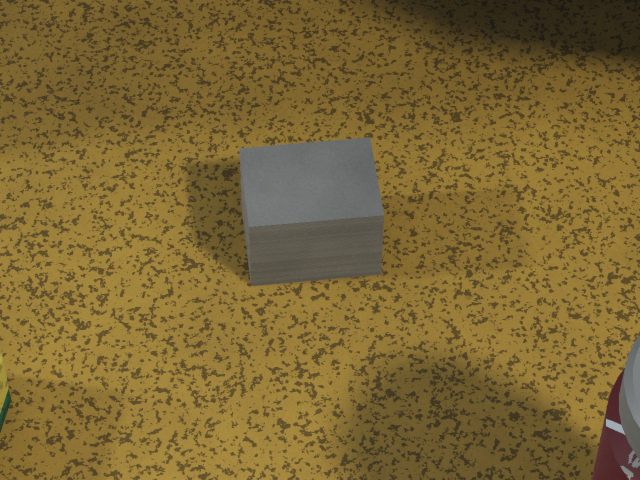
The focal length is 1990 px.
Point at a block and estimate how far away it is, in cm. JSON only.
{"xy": [311, 211], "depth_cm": 65.9}
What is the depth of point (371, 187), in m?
0.665
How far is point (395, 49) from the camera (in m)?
0.750
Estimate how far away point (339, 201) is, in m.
0.661
